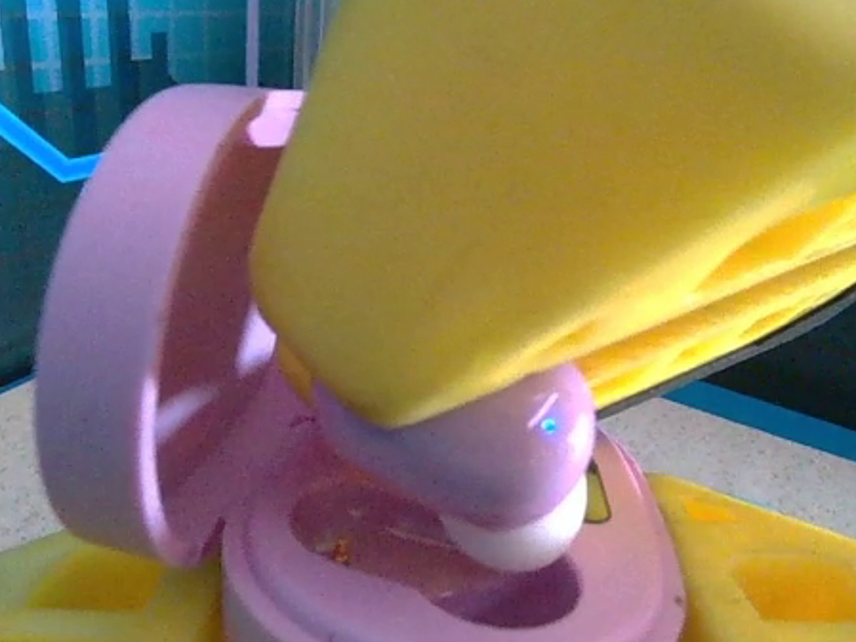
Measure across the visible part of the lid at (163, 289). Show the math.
Physical size: about 3.4 cm
Edges: (126, 549), (192, 87)
Size in the image = sqrt((192 - 126)^2 + (549 - 87)^2) = 467 px
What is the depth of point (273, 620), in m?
0.05
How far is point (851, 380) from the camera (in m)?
0.61
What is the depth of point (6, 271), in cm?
55.2
